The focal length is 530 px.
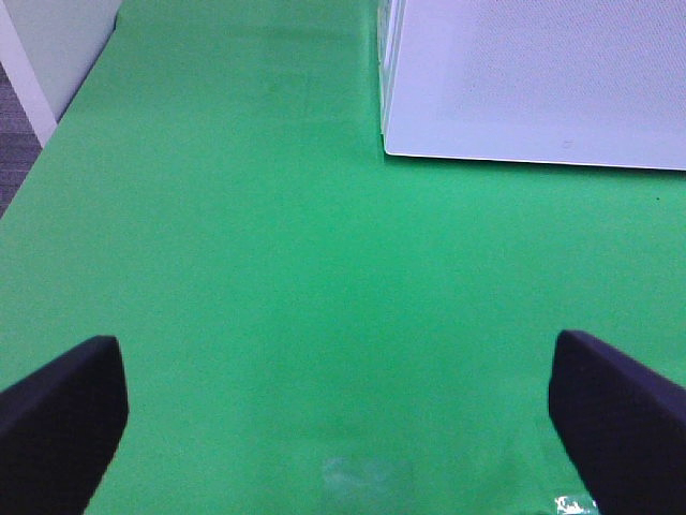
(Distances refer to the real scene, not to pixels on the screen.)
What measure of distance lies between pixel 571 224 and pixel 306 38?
0.43 meters

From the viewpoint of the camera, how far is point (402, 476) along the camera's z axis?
347mm

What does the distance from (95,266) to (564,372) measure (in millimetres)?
423

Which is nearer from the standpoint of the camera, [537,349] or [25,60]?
[537,349]

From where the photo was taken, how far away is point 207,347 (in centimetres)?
40.4

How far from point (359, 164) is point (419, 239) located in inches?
4.55

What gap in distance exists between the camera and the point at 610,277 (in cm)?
46.3

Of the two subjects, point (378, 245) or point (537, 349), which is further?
point (378, 245)

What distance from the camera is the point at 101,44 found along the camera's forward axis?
69.5cm

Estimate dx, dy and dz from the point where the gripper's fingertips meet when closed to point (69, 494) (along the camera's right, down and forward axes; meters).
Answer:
(-0.050, 0.016, -0.023)

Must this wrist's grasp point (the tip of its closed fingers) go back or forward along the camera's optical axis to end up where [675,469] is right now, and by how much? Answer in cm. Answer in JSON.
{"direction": "back", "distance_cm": 3.9}

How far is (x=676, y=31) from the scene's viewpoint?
439 millimetres

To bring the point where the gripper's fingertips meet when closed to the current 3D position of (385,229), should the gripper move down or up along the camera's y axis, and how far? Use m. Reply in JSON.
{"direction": "up", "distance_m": 0.036}

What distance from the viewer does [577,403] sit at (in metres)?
0.11

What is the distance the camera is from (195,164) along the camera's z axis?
54.4cm

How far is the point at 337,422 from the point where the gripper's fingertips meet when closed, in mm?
267

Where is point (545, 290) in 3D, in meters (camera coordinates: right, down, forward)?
(0.173, 0.048, 0.452)

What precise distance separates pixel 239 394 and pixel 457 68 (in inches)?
12.69

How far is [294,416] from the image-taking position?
0.37 m

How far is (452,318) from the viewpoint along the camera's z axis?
43.0 centimetres

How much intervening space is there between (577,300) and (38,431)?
43.6 cm

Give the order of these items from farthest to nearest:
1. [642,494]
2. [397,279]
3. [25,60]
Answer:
1. [25,60]
2. [397,279]
3. [642,494]

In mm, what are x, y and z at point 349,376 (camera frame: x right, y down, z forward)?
(7, 105, 392)

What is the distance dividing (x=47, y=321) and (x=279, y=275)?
0.598 ft

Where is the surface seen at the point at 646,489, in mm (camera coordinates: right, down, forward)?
(51, 43, 89)

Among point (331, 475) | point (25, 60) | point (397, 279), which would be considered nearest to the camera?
point (331, 475)

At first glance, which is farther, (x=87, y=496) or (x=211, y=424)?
(x=211, y=424)
